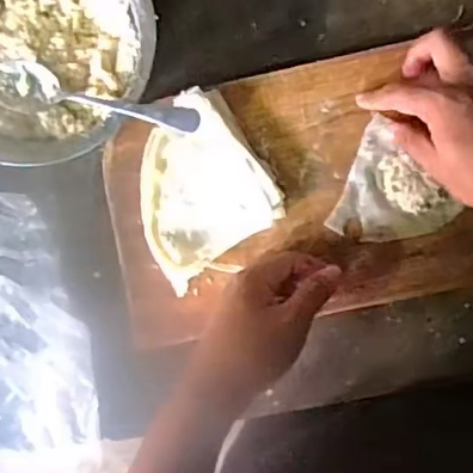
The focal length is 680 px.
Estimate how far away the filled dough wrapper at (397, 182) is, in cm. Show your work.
Opposite edges: (367, 123), (452, 221)
Real size ≈ 9.7 cm
Size in pixels = √((452 - 367)² + (221 - 123)²) = 130 px
Distance from the camera = focal length · real size / size in pixels = 680 · 9.7 / 130 = 50.7 cm
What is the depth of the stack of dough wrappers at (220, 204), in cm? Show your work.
Opposite edges: (172, 98), (258, 233)
Real size ≈ 12.3 cm
Size in pixels = √((258 - 172)² + (233 - 98)²) = 160 px
Distance from the camera = focal length · real size / size in pixels = 680 · 12.3 / 160 = 52.3 cm
